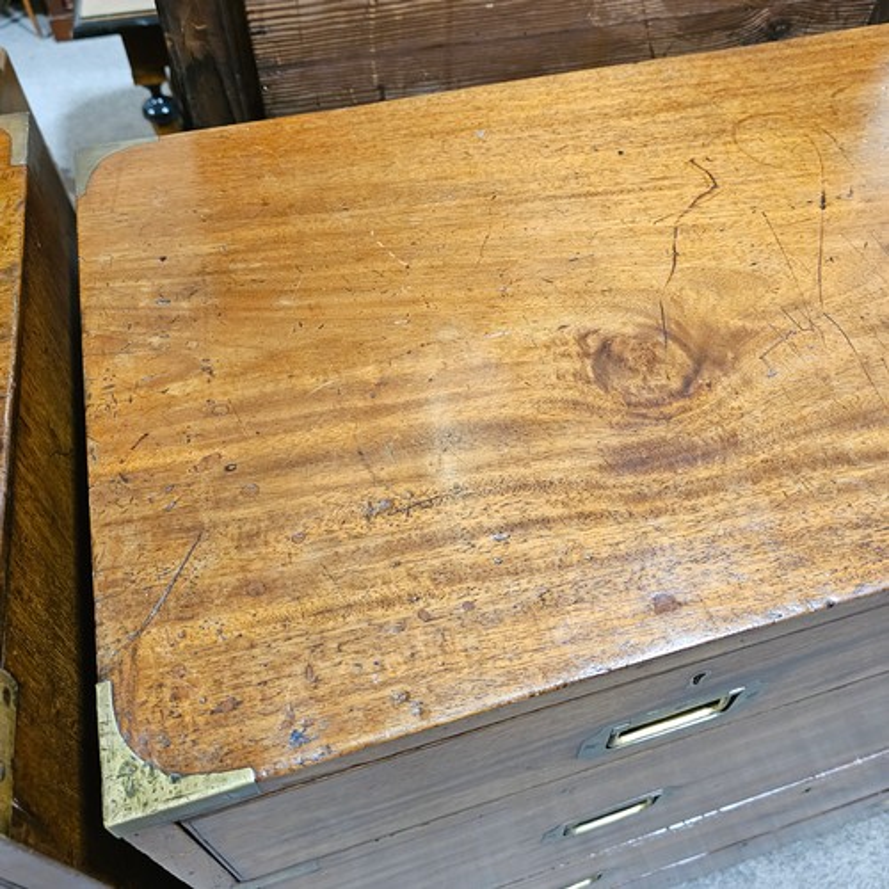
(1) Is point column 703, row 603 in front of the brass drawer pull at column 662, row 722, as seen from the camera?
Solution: yes
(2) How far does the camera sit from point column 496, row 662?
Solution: 0.591 meters
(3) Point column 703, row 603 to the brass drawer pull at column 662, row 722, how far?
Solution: 0.127 meters
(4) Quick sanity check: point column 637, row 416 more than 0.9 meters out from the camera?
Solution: no
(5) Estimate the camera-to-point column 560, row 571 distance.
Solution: 0.612 meters
